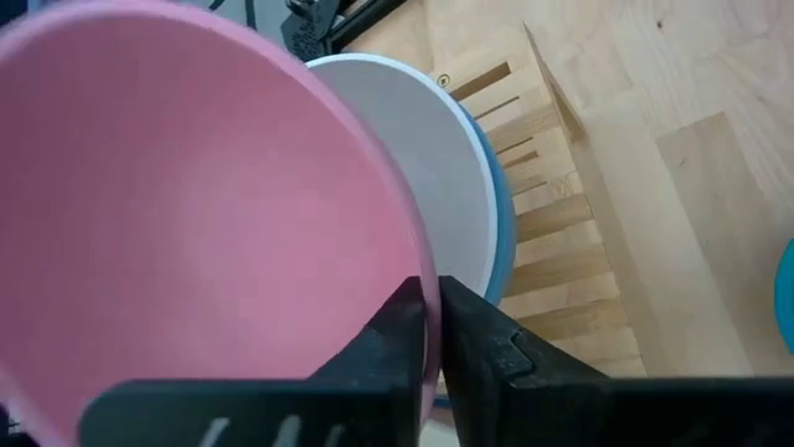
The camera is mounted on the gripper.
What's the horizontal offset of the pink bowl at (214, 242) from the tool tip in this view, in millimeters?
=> 76 mm left
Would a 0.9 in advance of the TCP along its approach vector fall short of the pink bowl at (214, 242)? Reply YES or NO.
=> YES
